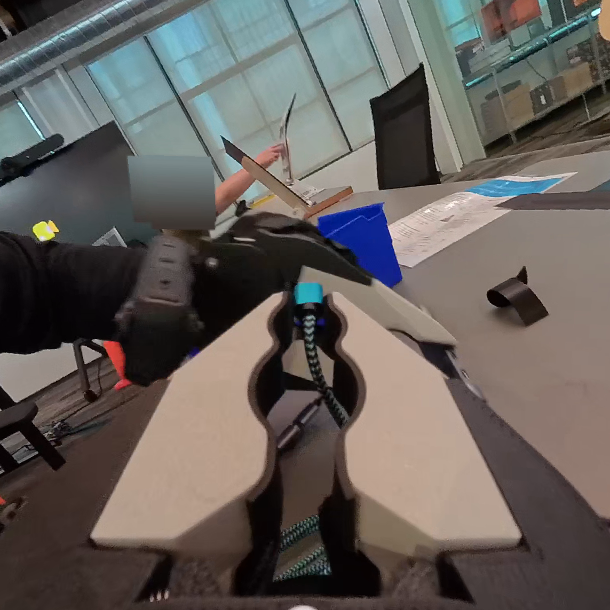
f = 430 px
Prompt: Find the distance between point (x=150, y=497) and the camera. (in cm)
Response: It's roughly 6.7 cm from the lens.

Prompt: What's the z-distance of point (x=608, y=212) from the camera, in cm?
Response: About 45.3 cm from the camera.

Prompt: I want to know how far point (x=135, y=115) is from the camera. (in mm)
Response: I'd say 4871 mm.

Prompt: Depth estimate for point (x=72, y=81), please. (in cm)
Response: Estimated at 446.4 cm.

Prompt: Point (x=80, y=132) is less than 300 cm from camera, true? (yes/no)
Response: No

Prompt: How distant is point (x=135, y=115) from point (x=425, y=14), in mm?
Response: 3285 mm

